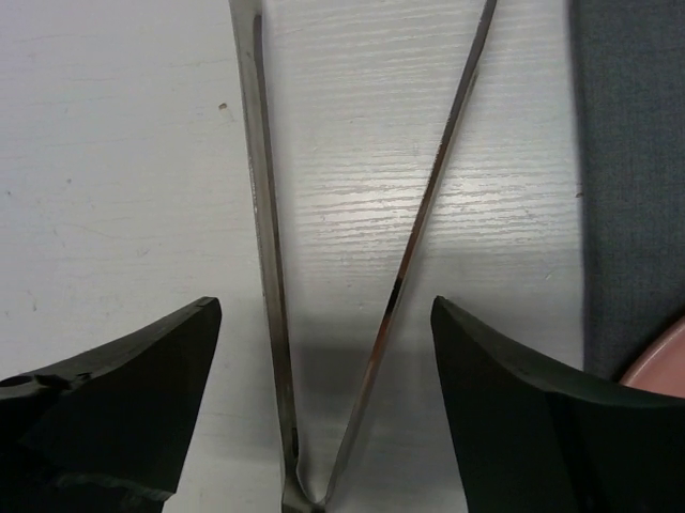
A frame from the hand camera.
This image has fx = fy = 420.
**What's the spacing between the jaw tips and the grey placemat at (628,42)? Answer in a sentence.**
It measures 14.6 cm.

